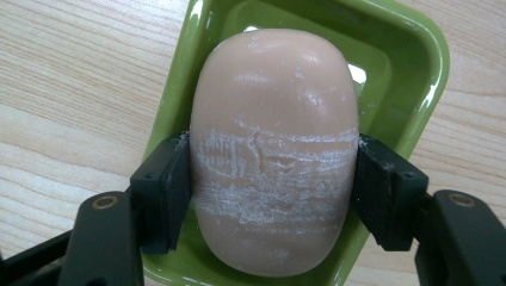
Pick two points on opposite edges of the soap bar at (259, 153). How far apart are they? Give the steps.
Real span ≈ 5.2 cm
Edges: (191, 153), (356, 153)
Apparent span = 356 − 191 = 165 px
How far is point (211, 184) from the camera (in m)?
0.080
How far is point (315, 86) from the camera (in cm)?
7.2
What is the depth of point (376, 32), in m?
0.098
